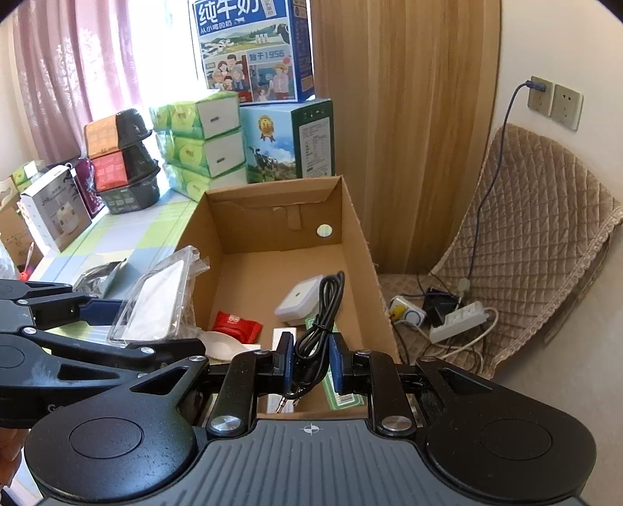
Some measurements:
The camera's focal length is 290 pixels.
Distance of the point at (364,121) from the lens? Round it. Tell me briefly.
Answer: 0.65 metres, roughly.
Where along the depth axis is the point at (400,262), counting from the camera? Round it. Tell me briefly.
Answer: 0.98 metres, roughly.
What is the distance between the camera and the point at (424,167)? Round it. Tell me briefly.
Answer: 0.74 metres, roughly.
Give me the direct distance from the point at (96,328) to the point at (463,267). Round it. Tell me briefly.
Answer: 0.90 metres or so.
Estimate the distance between the camera and the point at (471,236). Round it. Tell me briefly.
Answer: Estimated at 0.73 metres.
Find the distance between the point at (268,21) and the camera. Round it. Tell me briefly.
Answer: About 0.40 metres from the camera.
depth from camera for the point at (463,267)
Round it. Tell me briefly.
Answer: About 0.77 metres.
What's the range from the camera to the point at (96,328)? Round it. Tell me briefly.
Answer: Depth: 0.39 metres.
